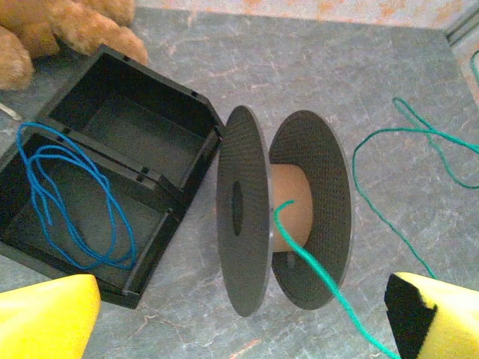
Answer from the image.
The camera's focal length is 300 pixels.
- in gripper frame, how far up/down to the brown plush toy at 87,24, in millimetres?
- up: 88 millimetres
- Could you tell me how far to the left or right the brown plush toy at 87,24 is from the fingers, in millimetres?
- left: 185 millimetres
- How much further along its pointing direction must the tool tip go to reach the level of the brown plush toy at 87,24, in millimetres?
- about 326 millimetres
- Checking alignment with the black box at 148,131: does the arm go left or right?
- left
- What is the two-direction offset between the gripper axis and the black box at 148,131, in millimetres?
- left: 126 millimetres, then down: 43 millimetres
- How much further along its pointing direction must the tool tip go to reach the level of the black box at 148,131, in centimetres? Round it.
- about 32 centimetres
